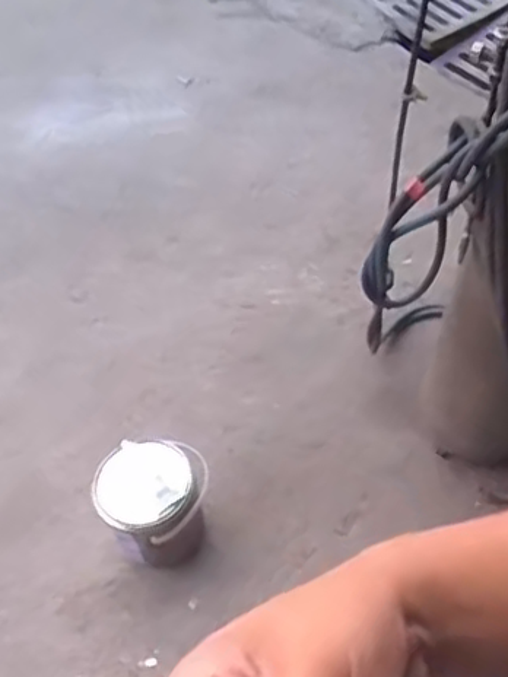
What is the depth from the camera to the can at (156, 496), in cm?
140.4
